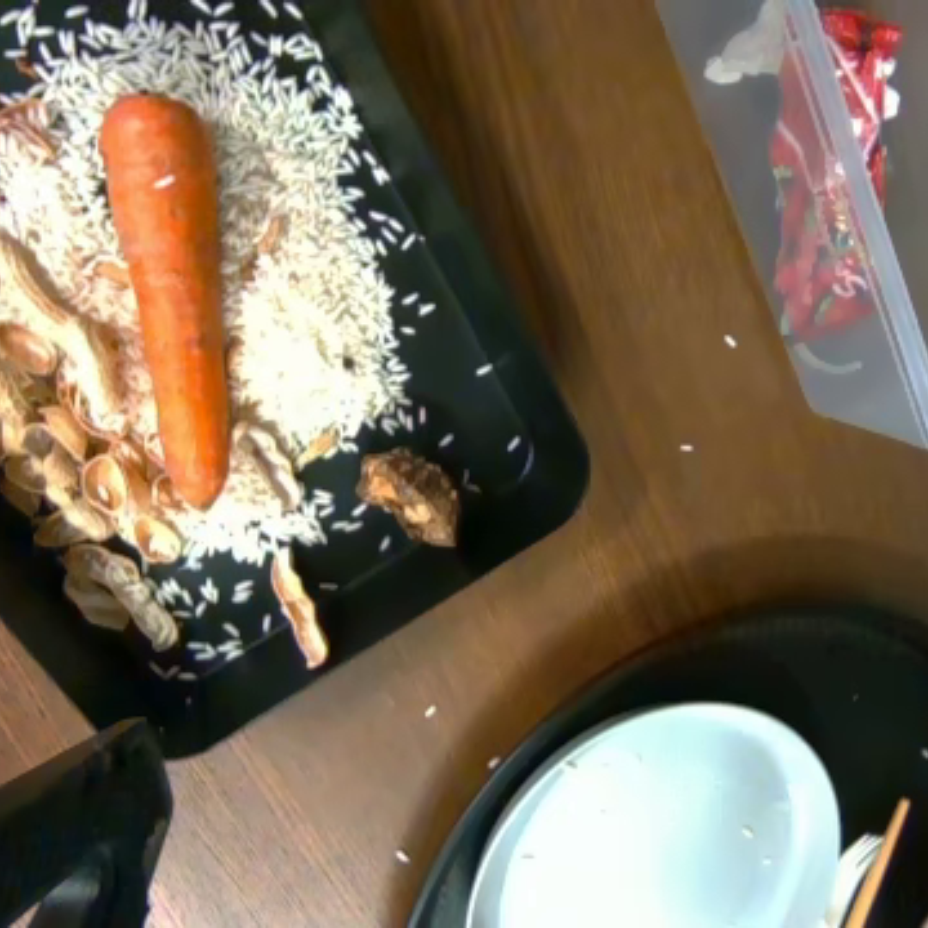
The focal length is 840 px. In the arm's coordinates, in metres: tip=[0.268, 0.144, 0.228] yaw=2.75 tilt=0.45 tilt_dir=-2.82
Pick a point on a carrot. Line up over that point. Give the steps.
Carrot: pixel (174, 271)
Spot straight below the gripper: (360, 456)
Offset right in the image: about -0.057 m
Offset up in the image: about 0.064 m
Image right, in the arm's axes = (cos(yaw), sin(yaw)) = (cos(2.75), sin(2.75)) = (-0.924, 0.382)
Image up, in the arm's axes = (-sin(yaw), cos(yaw)) = (-0.382, -0.924)
Move = offset right * image right + offset up * image up = -0.057 * (-0.924, 0.382) + 0.064 * (-0.382, -0.924) = (0.028, -0.081) m
Goal = tip + move = (0.268, 0.144) + (0.028, -0.081) = (0.296, 0.063) m
Distance to move = sqrt(0.028^2 + (-0.081)^2) = 0.086 m
Lined up already (within 0.02 m)? 0.086 >= 0.02, so no
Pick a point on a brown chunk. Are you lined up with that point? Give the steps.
Brown chunk: pixel (408, 491)
Spot straight below the gripper: (360, 456)
Offset right in the image: about 0.016 m
Offset up in the image: about -0.012 m
Image right, in the arm's axes = (cos(yaw), sin(yaw)) = (cos(2.75), sin(2.75)) = (-0.924, 0.382)
Image up, in the arm's axes = (-sin(yaw), cos(yaw)) = (-0.382, -0.924)
Move = offset right * image right + offset up * image up = 0.016 * (-0.924, 0.382) + (-0.012) * (-0.382, -0.924) = (-0.010, 0.017) m
Goal = tip + move = (0.268, 0.144) + (-0.010, 0.017) = (0.258, 0.161) m
Distance to move = sqrt((-0.010)^2 + 0.017^2) = 0.01972 m
Lined up (within 0.02 m)? 0.01972 < 0.02, so yes
